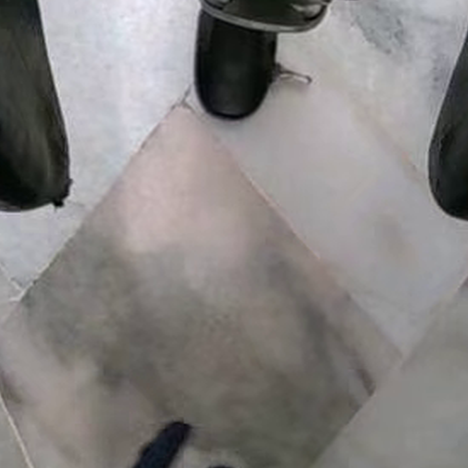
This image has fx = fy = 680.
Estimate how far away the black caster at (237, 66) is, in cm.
57.0
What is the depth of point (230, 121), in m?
0.617
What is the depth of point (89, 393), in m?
0.624
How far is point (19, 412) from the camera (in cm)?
62.3
